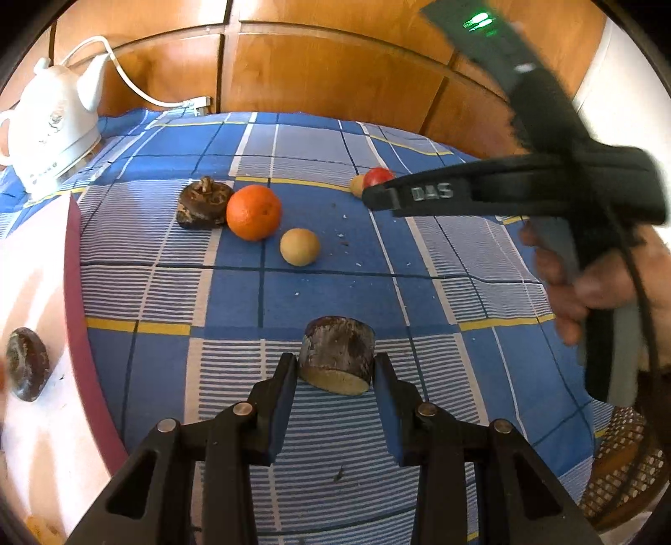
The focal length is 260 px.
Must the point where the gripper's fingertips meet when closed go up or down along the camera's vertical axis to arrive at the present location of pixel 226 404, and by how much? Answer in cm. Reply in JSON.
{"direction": "down", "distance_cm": 2.1}

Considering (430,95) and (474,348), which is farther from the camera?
(430,95)

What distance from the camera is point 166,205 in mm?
178

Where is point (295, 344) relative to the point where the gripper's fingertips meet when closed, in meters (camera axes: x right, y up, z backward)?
(-0.021, 0.006, -0.012)

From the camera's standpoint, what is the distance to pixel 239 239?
176mm

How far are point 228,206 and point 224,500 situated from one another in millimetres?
165

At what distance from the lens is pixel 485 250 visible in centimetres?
24.8

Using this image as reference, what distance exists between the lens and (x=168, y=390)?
0.351ft

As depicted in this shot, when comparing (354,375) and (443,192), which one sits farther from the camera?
(354,375)

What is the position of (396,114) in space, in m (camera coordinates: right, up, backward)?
(0.118, 0.335, -0.391)

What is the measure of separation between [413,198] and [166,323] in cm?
14.4

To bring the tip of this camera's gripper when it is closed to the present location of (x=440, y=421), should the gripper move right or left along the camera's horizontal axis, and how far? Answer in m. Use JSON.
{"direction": "right", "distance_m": 0.034}

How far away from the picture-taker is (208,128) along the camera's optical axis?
26.8 centimetres

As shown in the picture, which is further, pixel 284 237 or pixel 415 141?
pixel 415 141

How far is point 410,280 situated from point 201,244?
159 mm

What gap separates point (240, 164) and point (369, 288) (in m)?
0.185

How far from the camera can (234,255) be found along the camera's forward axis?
0.550ft

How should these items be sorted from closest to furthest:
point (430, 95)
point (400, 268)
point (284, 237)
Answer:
point (284, 237)
point (400, 268)
point (430, 95)

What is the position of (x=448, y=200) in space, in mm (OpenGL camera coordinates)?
(41, 33, -81)

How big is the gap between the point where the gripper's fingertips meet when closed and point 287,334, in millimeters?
32

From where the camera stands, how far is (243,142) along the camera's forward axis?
10.17 inches

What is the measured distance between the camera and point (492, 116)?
38.2 centimetres

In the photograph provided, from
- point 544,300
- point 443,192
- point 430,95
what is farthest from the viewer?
point 430,95

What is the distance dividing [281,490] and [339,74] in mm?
509

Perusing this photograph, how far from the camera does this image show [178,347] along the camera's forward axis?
12.2 cm

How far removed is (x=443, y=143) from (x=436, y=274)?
417mm

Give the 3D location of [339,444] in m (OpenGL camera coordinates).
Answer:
(0.003, -0.077, -0.115)
